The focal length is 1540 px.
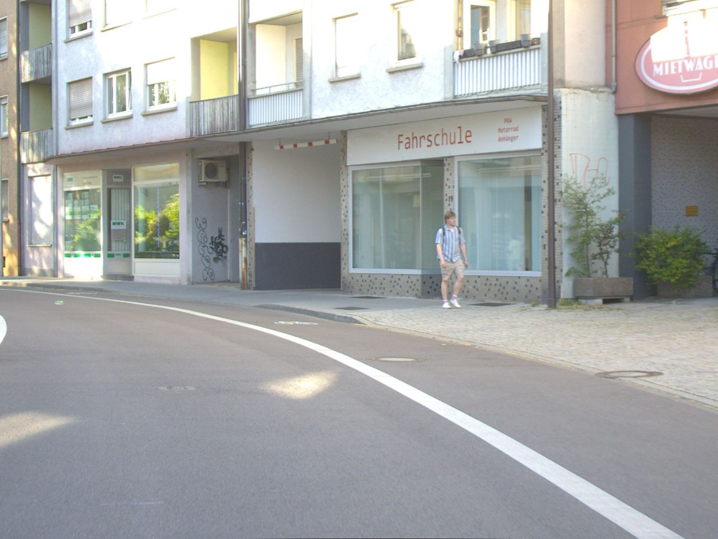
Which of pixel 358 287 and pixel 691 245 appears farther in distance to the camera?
pixel 358 287

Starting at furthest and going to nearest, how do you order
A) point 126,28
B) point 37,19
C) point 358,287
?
point 37,19 > point 126,28 > point 358,287

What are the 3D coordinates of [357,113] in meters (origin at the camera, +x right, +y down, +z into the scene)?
(-0.02, -3.38, 33.66)

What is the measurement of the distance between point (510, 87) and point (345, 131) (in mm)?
6817

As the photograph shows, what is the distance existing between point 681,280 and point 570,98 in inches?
158

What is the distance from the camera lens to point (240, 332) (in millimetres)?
23559

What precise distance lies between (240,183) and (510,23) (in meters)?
12.7

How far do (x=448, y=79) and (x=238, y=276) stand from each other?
9.93 m

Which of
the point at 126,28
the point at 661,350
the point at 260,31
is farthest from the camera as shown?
the point at 126,28

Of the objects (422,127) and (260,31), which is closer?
(422,127)

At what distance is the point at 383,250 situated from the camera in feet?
117

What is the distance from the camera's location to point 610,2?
29429 mm

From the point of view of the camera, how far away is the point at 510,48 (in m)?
30.3

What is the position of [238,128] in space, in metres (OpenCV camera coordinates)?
(-3.03, -3.55, 38.90)

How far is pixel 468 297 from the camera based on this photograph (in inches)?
1176

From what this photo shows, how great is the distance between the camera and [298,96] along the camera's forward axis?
37773 mm

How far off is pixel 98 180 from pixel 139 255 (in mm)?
3010

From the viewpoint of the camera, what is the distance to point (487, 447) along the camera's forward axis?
39.9 feet

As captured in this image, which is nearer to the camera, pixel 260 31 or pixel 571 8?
pixel 571 8

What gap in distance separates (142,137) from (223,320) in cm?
1883

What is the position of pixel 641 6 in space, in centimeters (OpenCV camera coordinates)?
(534, -493, 2895)

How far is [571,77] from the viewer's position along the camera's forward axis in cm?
2889

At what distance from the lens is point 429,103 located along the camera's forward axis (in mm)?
30574
